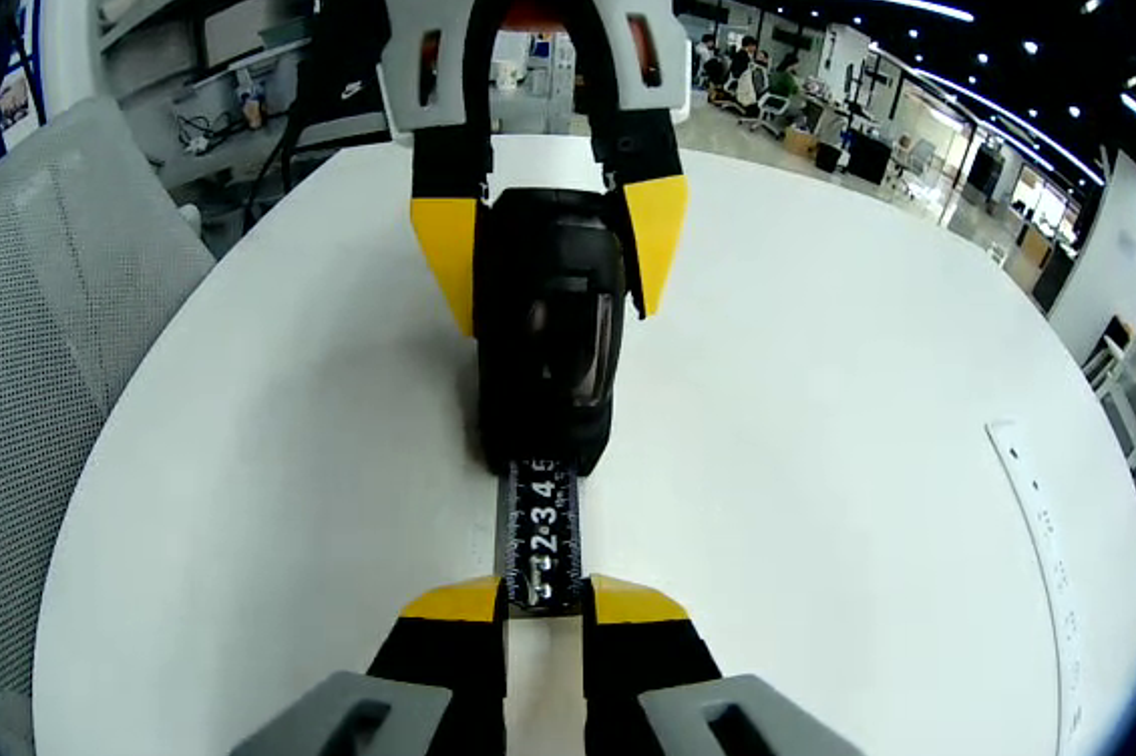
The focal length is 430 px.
width of the tape measure: 2.3cm
the tape measure camera distance: 12.5cm
